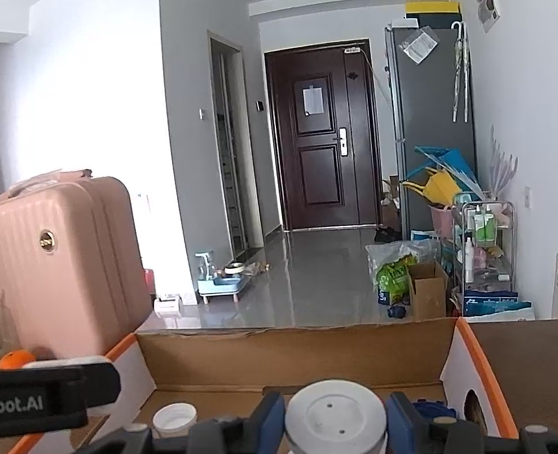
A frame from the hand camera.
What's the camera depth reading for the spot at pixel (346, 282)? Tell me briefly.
Estimated at 3.04 metres.

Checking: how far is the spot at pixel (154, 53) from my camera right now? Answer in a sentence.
The spot at pixel (154, 53) sits about 2.63 metres away.

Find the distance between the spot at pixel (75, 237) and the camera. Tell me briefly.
Maybe 0.46 metres.

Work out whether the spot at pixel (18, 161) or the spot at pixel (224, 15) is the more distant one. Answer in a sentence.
The spot at pixel (224, 15) is the farther one.

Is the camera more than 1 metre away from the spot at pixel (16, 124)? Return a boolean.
True

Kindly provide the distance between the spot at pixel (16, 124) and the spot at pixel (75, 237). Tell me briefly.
Around 3.46 metres, point to point.

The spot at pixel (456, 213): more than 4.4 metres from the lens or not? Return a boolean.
False

